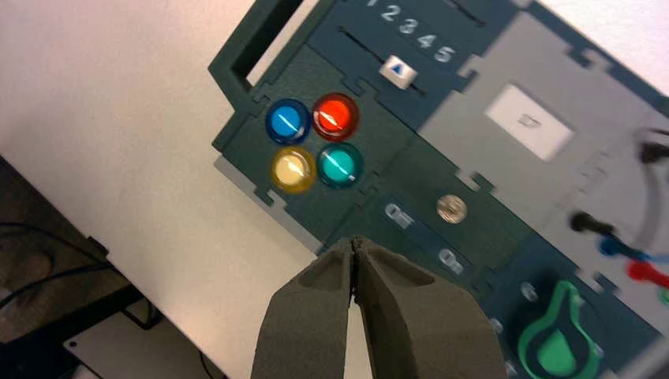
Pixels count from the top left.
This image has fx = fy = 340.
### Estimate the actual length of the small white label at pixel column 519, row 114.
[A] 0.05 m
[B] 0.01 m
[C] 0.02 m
[A] 0.05 m

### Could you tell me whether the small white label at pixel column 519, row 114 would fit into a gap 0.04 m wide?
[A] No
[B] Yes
[B] Yes

